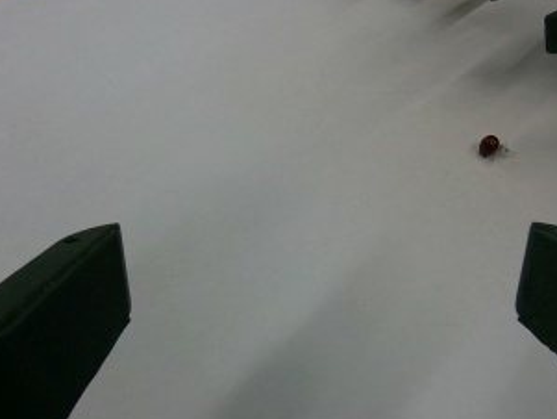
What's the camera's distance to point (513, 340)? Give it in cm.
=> 15.6
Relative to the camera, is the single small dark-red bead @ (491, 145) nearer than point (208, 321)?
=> No.
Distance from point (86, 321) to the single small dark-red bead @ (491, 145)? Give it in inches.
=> 8.4
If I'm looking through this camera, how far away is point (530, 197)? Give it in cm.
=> 20.1
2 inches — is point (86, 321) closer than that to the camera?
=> No.
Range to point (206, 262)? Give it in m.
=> 0.179
